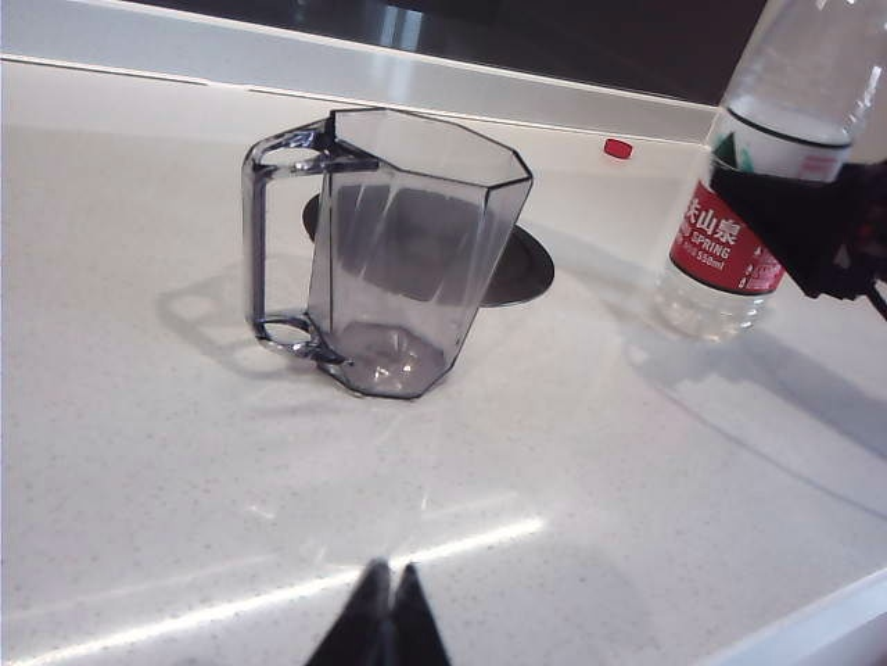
How far is the bottle located at (798, 96) from the tool's pointing line, up or down, in the wrist camera image?
a) 2.8 centimetres down
b) 2.8 centimetres up
b
Estimate how much forward motion is left before the fingertips draw level with the bottle located at (798, 96).
a) 15.0 centimetres
b) 28.6 centimetres
c) 54.2 centimetres
b
How far should you strafe to line up with the bottle located at (798, 96)?
a) 18.6 centimetres right
b) 18.6 centimetres left
a
